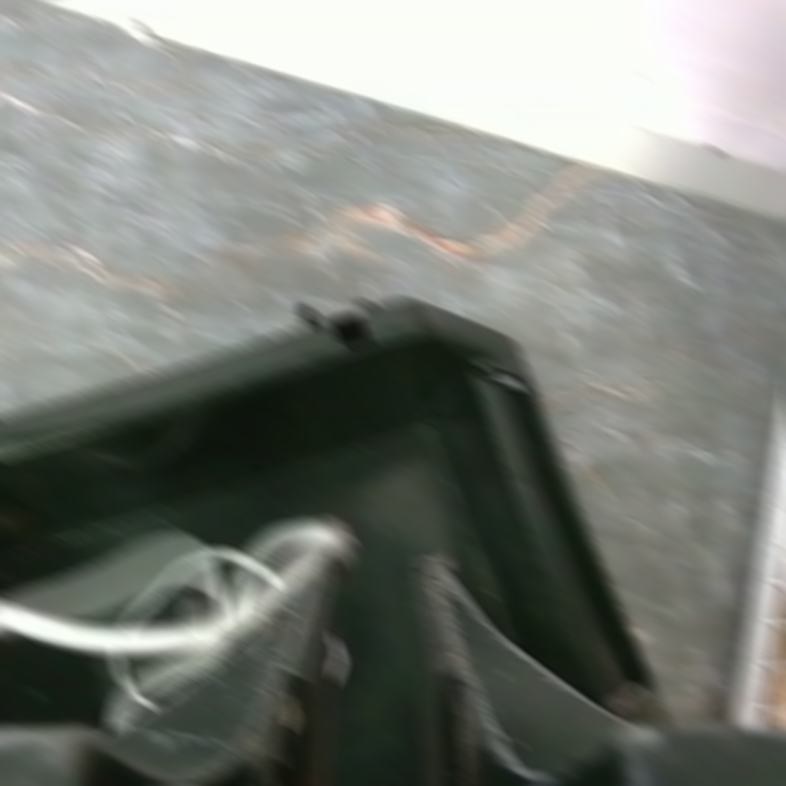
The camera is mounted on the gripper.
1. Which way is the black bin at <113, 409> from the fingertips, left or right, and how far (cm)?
left: 5.6 centimetres
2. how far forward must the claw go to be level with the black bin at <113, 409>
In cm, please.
about 4.6 centimetres
